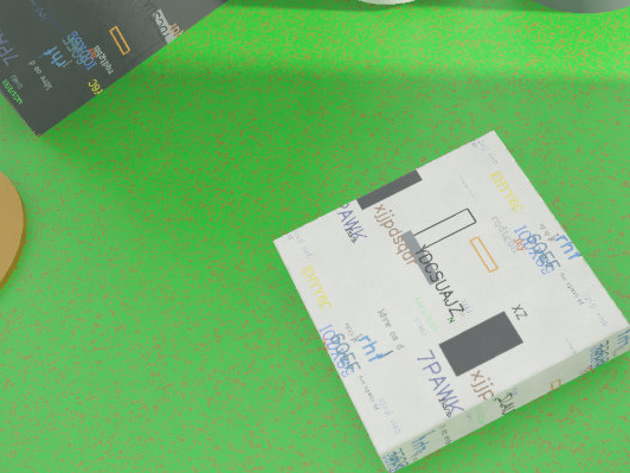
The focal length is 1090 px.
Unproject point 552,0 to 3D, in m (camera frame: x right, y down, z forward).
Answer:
(0.113, -0.112, 0.513)

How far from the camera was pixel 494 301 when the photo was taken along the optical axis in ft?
1.372

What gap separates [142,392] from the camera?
461mm

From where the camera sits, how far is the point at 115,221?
51.3 cm

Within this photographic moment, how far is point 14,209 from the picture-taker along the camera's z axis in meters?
0.526

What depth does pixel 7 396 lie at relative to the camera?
47.6 centimetres

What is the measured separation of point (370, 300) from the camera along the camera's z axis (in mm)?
432

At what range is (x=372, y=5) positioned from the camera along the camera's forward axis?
54.7 cm

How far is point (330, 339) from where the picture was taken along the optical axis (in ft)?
1.400

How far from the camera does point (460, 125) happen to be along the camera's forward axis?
0.495 meters

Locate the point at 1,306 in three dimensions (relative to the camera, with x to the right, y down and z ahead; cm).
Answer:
(-14.3, 3.2, 50.3)

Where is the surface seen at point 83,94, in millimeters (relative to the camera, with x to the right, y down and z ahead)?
(-116, -71, 552)
